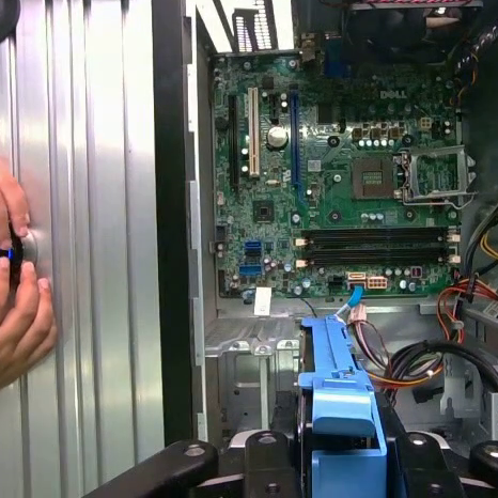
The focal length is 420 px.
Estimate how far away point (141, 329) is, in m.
0.446
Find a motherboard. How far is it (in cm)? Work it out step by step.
Pixel: (344, 176)
Edges: (215, 176), (471, 173)
Span in the image = sqrt((471 - 215)**2 + (176 - 173)**2) = 256 px
Real span ~ 24.9 cm
Distance = focal length * real span / span in the image = 420 * 24.9 / 256 = 40.9 cm
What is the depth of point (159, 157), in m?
0.267
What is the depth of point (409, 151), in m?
0.423
